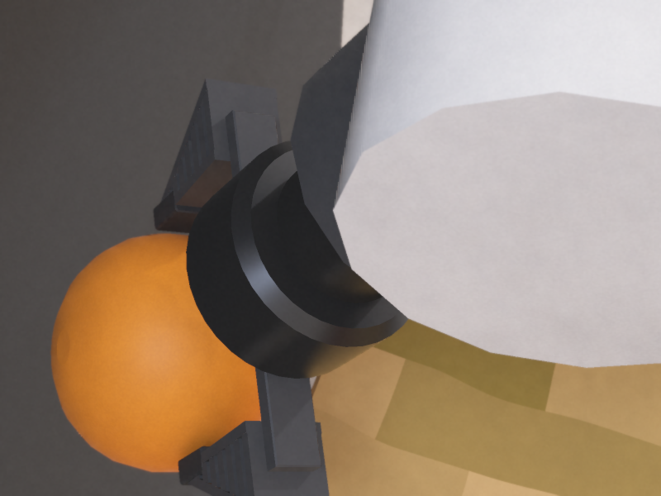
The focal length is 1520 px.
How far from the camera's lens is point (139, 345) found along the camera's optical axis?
468mm

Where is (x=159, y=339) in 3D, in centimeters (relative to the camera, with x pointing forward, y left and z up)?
(46.8, 5.3, -2.8)

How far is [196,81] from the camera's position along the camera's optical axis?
80.6cm

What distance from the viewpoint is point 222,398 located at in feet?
1.561

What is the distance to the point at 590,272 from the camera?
319 mm

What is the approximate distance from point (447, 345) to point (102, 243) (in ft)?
0.618

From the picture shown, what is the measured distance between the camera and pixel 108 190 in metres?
0.715

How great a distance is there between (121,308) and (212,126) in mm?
64

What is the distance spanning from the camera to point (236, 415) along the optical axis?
19.01 inches

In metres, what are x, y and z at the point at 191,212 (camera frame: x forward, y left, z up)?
(0.501, 0.046, 0.012)

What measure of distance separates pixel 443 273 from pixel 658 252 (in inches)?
1.85

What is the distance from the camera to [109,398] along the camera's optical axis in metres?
0.473

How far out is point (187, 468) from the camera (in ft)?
1.561

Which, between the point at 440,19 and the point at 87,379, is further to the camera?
the point at 87,379

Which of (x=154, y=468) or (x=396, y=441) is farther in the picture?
(x=396, y=441)

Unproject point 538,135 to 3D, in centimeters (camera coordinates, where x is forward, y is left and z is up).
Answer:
(28.3, -3.9, 2.1)

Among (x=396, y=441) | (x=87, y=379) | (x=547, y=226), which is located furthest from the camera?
(x=396, y=441)

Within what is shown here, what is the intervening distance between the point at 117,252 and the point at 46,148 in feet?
0.469

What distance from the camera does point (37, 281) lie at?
65.6 centimetres

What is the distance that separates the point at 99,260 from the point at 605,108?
25.5 cm

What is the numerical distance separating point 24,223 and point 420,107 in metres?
0.362

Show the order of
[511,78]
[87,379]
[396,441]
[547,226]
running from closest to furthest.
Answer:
[511,78] < [547,226] < [87,379] < [396,441]
